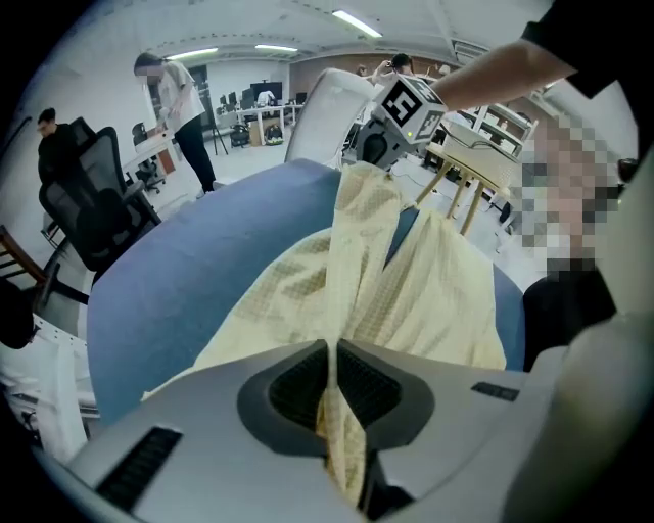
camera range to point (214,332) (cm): 12.6
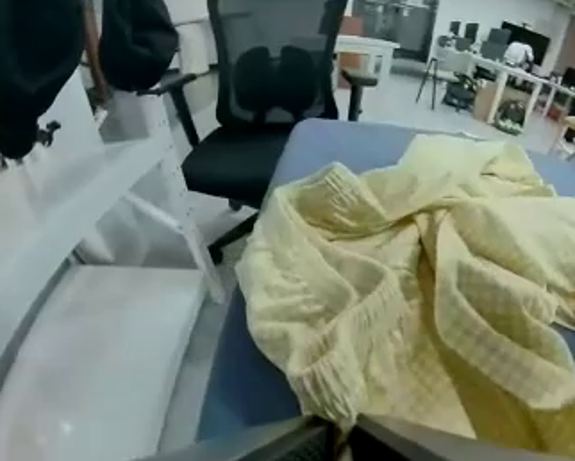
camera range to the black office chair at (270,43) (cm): 97.9
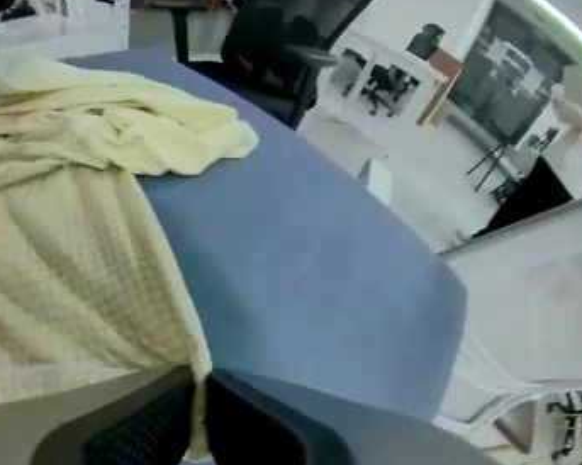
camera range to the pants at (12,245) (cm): 9.8
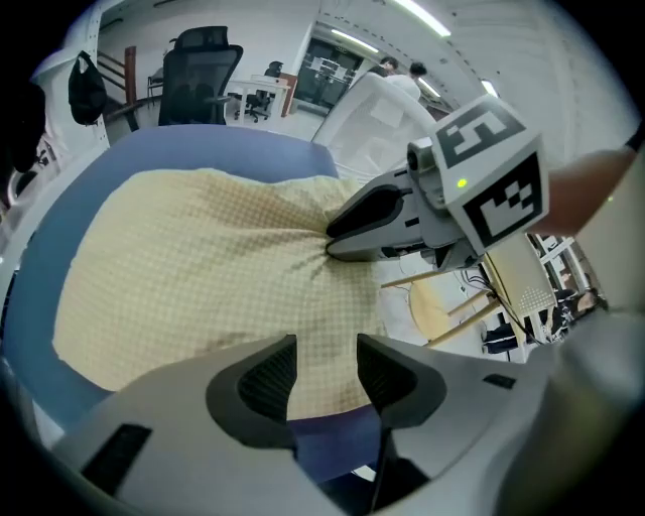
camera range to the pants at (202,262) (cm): 10.6
